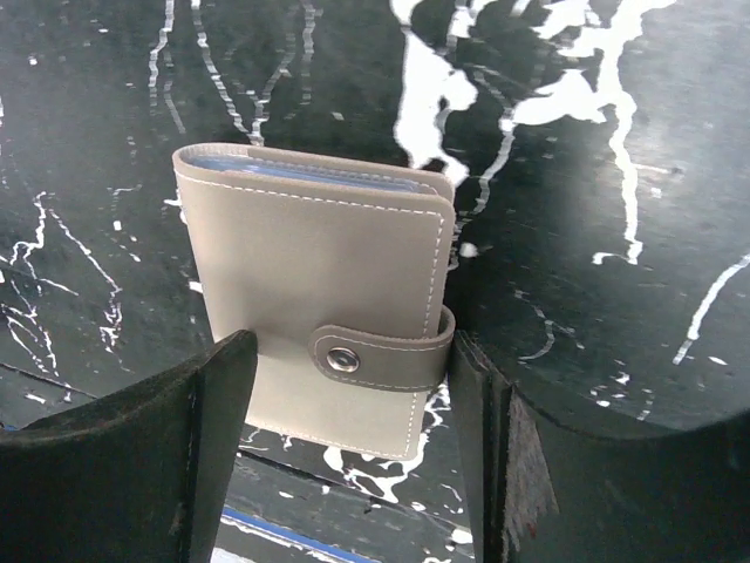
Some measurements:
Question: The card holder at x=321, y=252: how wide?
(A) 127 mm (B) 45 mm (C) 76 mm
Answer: (C)

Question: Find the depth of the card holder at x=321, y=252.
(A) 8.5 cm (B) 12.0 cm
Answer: (B)

